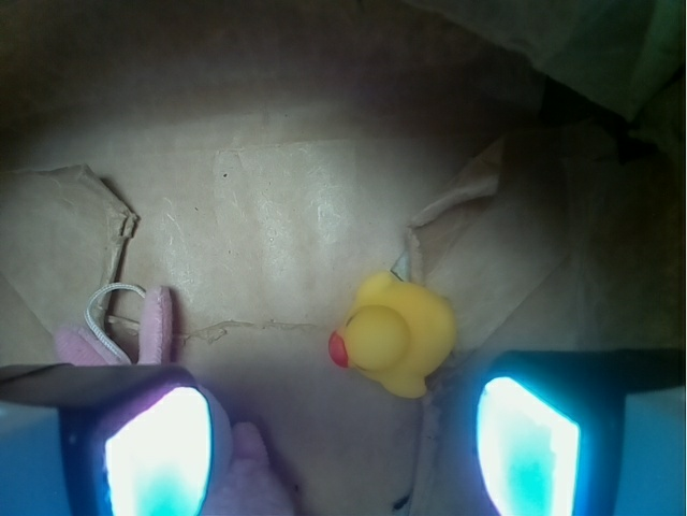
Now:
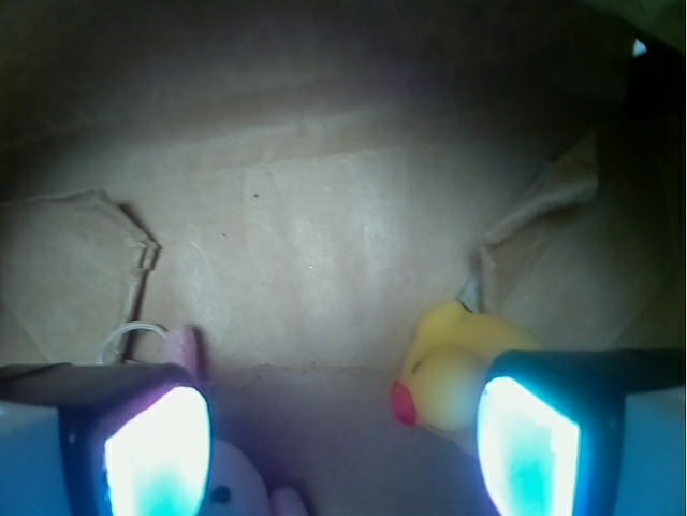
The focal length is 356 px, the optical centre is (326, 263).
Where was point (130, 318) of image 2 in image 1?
[112, 279]
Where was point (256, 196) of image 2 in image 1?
[225, 176]
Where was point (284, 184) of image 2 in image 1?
[250, 166]
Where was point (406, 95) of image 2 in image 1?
[357, 93]
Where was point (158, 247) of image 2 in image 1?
[137, 218]
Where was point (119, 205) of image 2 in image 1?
[101, 179]
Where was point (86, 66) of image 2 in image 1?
[71, 52]
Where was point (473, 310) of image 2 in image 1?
[404, 279]
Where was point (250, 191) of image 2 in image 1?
[220, 172]
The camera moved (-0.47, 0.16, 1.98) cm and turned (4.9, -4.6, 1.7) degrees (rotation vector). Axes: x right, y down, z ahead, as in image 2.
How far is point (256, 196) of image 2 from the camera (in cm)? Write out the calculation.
Match in image 1: (225, 176)
Lens distortion: small
With the camera's turn undone = (225, 176) rotated by (-4.9, 4.6, -1.7) degrees = (255, 212)
Disparity in y = 212 - 196 = 16 px
Pixels from centre = 212 - 263 = -51 px
Depth = (focal length * move down - pixels from centre * move ahead) / disparity = (356 * 0.16 - (-51) * 1.98) / 16 = (56.96 - (-100.98)) / 16 = 157.94 / 16 = 9.9 cm
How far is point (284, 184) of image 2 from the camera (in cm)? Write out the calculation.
Match in image 1: (250, 166)
Lens distortion: small
With the camera's turn undone = (250, 166) rotated by (-4.9, 4.6, -1.7) degrees = (278, 201)
Disparity in y = 201 - 184 = 17 px
Pixels from centre = 201 - 263 = -62 px
Depth = (focal length * move down - pixels from centre * move ahead) / disparity = (356 * 0.16 - (-62) * 1.98) / 17 = (56.96 - (-122.76)) / 17 = 179.72 / 17 = 10.6 cm
